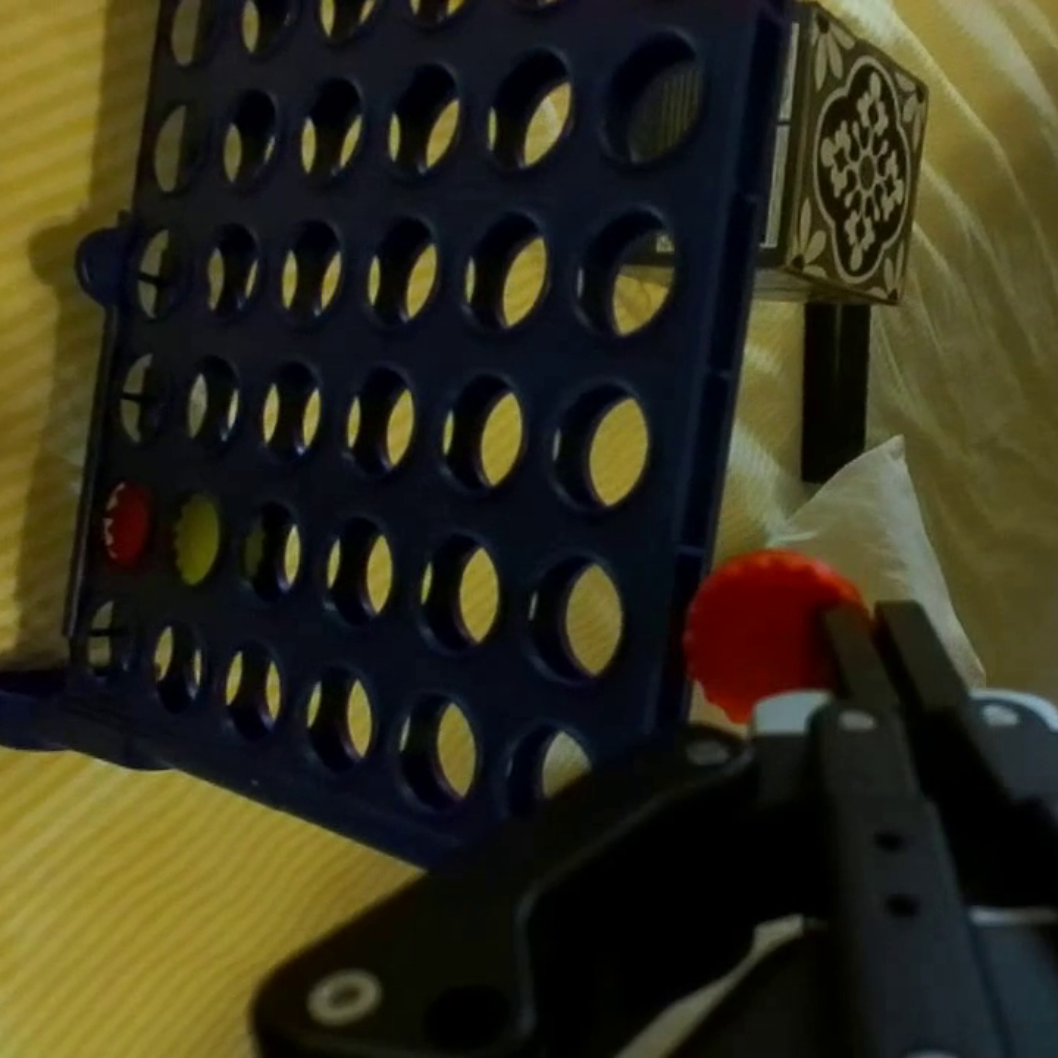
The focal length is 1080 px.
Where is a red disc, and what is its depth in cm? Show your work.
Pixel: (128, 504)
Edges: (127, 484), (127, 566)
Span in the image = 566 - 484 = 82 px
Physical span ≈ 2.3 cm
Distance = focal length * physical span / span in the image = 1080 * 2.3 / 82 = 30.3 cm
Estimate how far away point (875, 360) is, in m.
0.761
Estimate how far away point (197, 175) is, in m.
0.291
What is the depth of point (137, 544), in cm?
29.5
